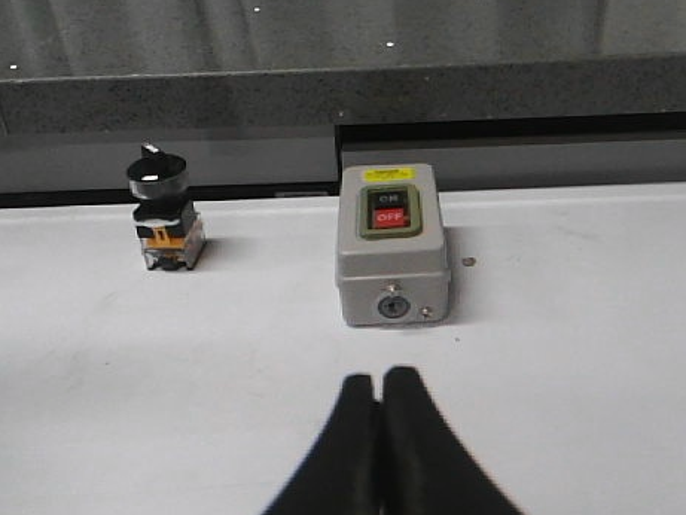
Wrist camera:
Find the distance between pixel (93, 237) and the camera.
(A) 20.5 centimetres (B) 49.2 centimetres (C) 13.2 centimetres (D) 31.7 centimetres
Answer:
(B)
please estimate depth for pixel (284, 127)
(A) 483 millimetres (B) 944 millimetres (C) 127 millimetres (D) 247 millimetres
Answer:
(A)
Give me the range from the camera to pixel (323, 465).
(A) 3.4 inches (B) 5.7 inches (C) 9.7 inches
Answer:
(A)
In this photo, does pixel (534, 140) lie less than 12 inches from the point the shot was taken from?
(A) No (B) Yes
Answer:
(A)
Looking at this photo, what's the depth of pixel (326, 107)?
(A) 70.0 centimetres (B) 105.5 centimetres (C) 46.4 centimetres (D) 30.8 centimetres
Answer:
(C)
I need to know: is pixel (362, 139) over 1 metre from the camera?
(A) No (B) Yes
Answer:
(A)
